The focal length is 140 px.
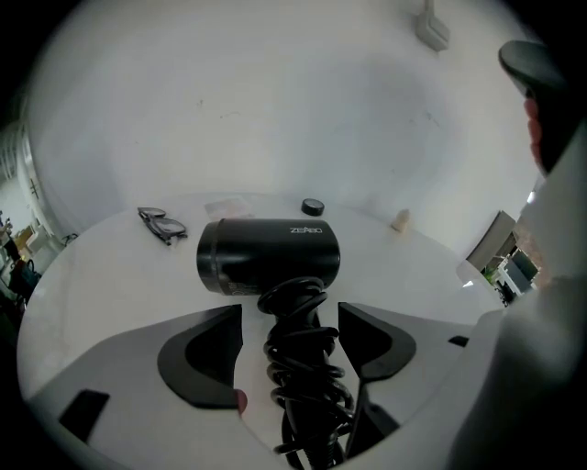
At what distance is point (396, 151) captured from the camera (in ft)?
1.058

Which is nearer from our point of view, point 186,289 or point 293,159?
point 186,289

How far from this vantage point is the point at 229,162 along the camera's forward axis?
0.391m

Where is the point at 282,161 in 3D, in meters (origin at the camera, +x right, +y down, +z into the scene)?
(-0.036, -0.230, 0.396)

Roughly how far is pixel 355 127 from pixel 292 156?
0.204m

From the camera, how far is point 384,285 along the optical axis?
243mm

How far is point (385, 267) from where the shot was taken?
0.927ft

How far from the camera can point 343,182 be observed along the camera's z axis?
41.6 centimetres

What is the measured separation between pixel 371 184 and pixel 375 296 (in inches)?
13.78

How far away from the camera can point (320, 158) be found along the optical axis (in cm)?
38.2

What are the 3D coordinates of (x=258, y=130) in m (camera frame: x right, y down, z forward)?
(-0.104, -0.305, 0.340)

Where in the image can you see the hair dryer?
(270, 255)

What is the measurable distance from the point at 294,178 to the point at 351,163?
184 millimetres

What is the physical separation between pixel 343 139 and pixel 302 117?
0.132m

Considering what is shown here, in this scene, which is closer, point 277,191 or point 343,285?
point 343,285

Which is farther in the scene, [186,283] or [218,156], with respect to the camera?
[218,156]

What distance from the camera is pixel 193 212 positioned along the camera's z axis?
342mm

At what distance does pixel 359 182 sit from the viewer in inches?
16.03

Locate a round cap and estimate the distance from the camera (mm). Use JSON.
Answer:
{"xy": [312, 207], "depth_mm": 387}
